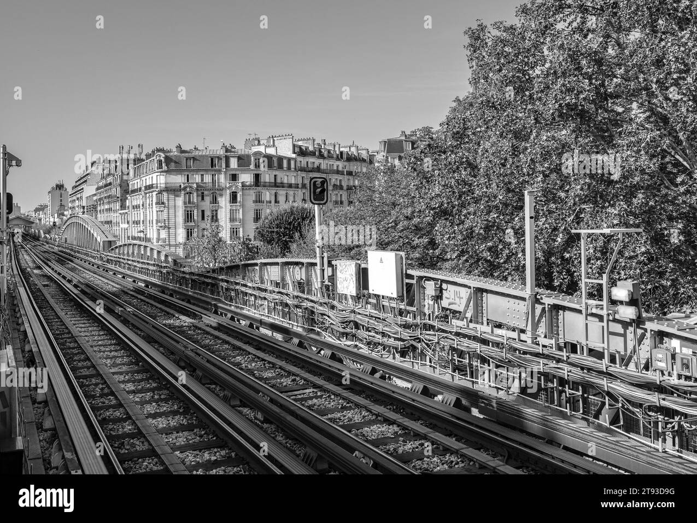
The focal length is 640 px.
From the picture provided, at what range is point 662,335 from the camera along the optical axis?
31.9ft

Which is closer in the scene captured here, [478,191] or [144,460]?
[144,460]

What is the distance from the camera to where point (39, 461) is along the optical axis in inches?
345

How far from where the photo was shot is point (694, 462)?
7.97 meters

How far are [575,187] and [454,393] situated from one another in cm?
822

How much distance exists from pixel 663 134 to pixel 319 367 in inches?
406

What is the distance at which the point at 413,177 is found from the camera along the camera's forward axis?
106 ft

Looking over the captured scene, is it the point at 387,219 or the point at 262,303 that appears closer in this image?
the point at 262,303

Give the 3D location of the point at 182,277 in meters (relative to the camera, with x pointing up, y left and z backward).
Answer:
(-0.85, 8.71, -33.79)

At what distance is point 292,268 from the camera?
25.1 m

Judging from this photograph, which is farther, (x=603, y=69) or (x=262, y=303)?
(x=262, y=303)

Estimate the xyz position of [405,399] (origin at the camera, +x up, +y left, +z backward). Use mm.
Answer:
(-2450, -1009, -11417)

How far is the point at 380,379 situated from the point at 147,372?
553 cm

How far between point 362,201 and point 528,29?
2518cm

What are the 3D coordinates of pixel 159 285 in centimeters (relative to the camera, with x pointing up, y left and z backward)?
(-138, 1074, -3647)

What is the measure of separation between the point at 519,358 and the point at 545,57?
40.1ft

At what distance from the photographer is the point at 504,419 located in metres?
9.97

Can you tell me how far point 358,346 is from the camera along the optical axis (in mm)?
16329

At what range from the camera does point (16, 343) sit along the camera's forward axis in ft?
60.7

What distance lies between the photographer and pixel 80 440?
977 cm

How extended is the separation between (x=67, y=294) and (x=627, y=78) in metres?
29.8

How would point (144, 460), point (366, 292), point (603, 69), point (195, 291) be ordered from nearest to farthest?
point (144, 460) < point (603, 69) < point (366, 292) < point (195, 291)
